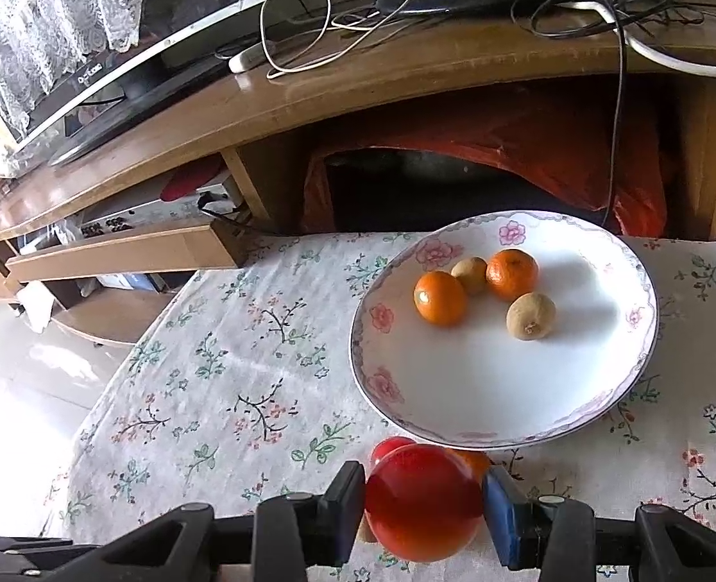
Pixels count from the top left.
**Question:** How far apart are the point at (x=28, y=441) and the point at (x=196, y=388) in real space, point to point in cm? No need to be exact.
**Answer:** I'd say 119 cm.

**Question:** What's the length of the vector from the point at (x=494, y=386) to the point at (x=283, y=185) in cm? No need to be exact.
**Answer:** Estimated: 32 cm.

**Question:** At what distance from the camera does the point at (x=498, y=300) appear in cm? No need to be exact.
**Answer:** I'd say 31 cm.

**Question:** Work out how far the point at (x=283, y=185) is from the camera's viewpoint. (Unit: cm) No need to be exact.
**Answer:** It's 49 cm away.

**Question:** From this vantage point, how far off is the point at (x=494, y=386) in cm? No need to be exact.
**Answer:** Roughly 26 cm from the viewpoint.

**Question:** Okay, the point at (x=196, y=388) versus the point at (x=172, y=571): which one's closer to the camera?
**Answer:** Pretty sure it's the point at (x=172, y=571).

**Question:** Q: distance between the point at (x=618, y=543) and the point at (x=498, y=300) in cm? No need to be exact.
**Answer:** They're about 24 cm apart.

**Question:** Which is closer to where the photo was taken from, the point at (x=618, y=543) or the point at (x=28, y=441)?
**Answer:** The point at (x=618, y=543), it seems.

